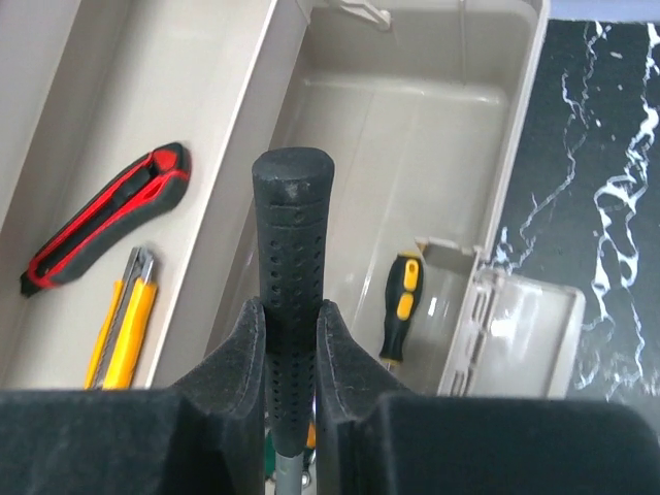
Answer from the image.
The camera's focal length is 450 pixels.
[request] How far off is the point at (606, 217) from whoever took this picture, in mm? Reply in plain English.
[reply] The range from the camera to the point at (606, 217) is 328 mm.
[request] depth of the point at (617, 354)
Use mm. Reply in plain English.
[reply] The point at (617, 354) is at a depth of 311 mm.
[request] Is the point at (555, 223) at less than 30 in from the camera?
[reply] Yes
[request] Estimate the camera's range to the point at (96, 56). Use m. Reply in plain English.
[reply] The range from the camera to the point at (96, 56) is 0.312 m.
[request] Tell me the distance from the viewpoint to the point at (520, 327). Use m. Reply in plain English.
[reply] Along the camera's viewing axis, the point at (520, 327) is 0.243 m out.
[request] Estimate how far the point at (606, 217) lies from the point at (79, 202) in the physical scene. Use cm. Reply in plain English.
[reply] The distance from the point at (79, 202) to the point at (606, 217) is 37.8 cm.
